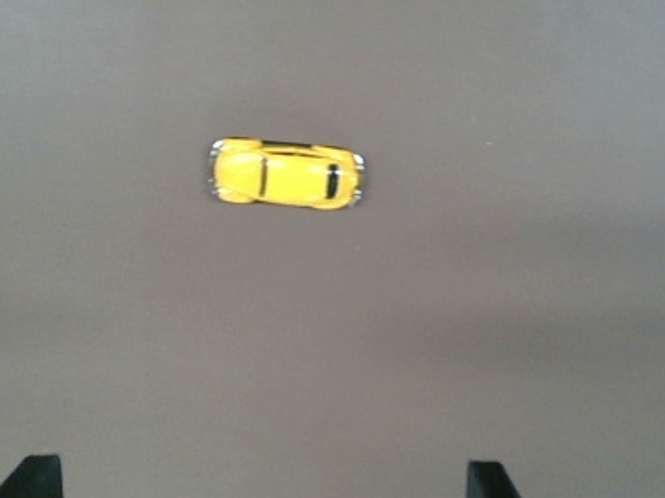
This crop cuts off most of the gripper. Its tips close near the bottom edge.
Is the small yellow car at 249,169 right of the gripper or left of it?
left
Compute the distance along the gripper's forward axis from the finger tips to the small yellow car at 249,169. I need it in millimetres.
342
